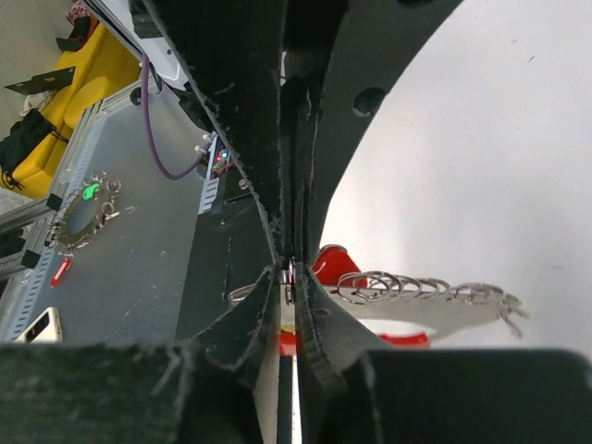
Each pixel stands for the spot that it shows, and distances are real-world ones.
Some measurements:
Between point (478,59) and point (533,238), what's the distance?
Point (478,59) and point (533,238) sit about 0.225 metres from each other.
Point (557,55) is how far from the camera?
By my estimate, point (557,55) is 0.393 metres from the camera.
Compare the depth of point (578,283) and point (128,327); which is closer to the camera?
Of point (578,283) and point (128,327), the lower depth value goes to point (578,283).
How far is point (41,180) located from point (557,55)?
The real-world distance between point (41,180) and point (557,55) is approximately 2.412 metres.
Kindly provide the distance between point (511,53) and point (128,327).
The direct distance between point (511,53) and point (128,327) works out to 0.547 metres.
Does point (478,59) fall at a range of less than 0.7 metres from the camera?
Yes.
